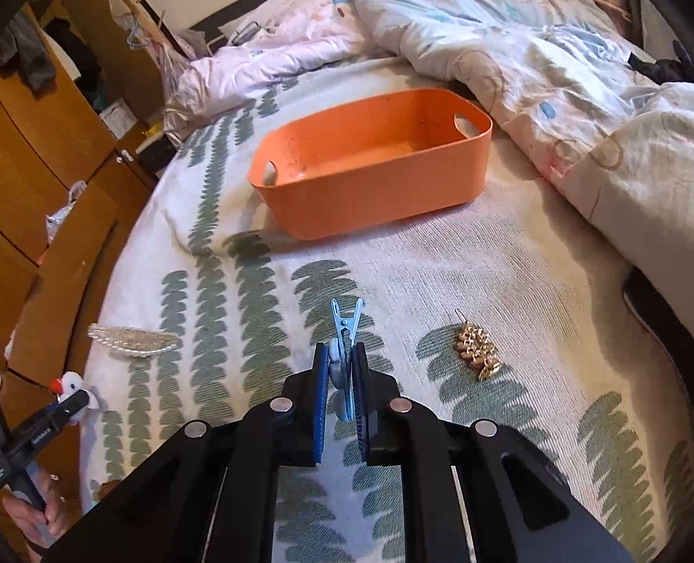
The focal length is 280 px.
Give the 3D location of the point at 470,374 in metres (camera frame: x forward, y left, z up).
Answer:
(0.143, -0.071, -0.053)

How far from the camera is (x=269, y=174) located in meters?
0.246

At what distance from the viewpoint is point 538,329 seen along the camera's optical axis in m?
0.146

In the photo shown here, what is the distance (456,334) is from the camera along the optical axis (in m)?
0.161

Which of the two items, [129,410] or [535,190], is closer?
[535,190]

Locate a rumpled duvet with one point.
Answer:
(546,83)

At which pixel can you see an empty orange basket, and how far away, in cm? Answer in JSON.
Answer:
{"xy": [379, 191], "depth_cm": 18.5}

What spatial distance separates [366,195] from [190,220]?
29.8 cm

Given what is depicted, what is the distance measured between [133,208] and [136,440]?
1414 millimetres

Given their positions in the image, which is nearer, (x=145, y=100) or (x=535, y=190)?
(x=535, y=190)

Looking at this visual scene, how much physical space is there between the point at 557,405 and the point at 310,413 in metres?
0.140

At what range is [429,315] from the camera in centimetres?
17.4

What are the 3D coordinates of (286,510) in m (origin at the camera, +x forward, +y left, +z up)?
(0.123, 0.035, -0.138)

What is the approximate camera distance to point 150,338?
0.775 ft

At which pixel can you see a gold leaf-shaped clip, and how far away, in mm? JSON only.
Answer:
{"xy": [476, 351], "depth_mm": 148}

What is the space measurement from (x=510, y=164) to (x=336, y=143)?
0.184m

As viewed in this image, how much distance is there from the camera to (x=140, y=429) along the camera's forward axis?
0.653ft

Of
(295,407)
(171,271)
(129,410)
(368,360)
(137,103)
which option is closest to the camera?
(295,407)

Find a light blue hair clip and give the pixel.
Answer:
(345, 335)

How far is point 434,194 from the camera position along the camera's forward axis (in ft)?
0.640

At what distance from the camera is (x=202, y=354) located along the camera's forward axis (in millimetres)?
223
